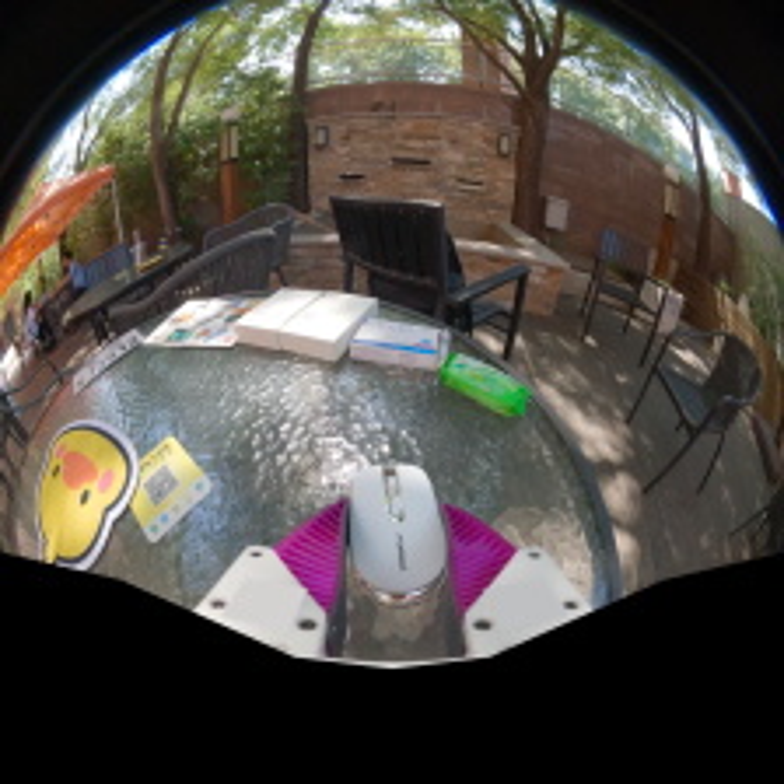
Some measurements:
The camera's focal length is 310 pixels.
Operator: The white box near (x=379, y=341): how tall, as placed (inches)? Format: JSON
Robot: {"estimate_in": 0.6}
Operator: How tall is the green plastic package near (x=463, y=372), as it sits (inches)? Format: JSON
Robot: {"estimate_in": 0.6}
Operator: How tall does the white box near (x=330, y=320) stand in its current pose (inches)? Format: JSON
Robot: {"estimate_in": 1.0}
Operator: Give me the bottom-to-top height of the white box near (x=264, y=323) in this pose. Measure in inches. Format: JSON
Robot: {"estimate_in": 1.1}
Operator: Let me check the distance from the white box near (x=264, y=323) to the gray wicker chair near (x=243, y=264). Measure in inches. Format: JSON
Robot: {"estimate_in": 20.2}
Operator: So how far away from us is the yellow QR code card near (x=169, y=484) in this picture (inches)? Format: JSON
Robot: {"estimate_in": 7.8}
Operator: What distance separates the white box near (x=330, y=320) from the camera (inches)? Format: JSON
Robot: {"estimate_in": 14.0}
